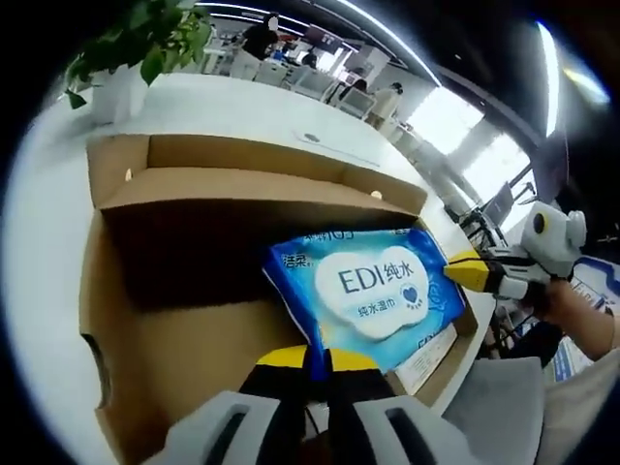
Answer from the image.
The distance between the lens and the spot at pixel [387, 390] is sixty-three millimetres.
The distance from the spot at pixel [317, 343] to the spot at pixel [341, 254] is sixty-nine millimetres.
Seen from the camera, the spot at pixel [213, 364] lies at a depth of one hundred seventeen millimetres.
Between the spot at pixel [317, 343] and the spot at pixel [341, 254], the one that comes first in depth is the spot at pixel [317, 343].
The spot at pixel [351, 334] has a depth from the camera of one hundred twenty-two millimetres.
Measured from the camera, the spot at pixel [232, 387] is one hundred thirteen millimetres away.
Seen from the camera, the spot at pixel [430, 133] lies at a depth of three thousand six hundred ten millimetres.
